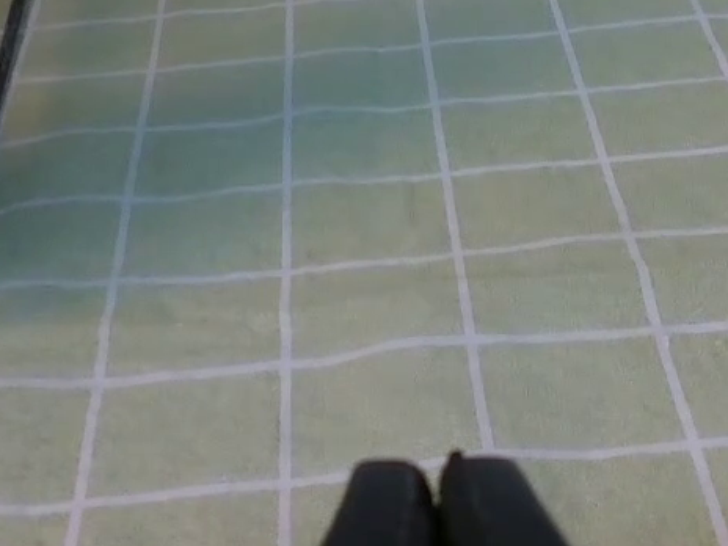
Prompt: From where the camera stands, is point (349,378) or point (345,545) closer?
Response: point (345,545)

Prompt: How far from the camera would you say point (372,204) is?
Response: ~41.9 centimetres

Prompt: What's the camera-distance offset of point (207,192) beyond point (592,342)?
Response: ~7.1 centimetres

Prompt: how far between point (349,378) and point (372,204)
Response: ~7.5 centimetres

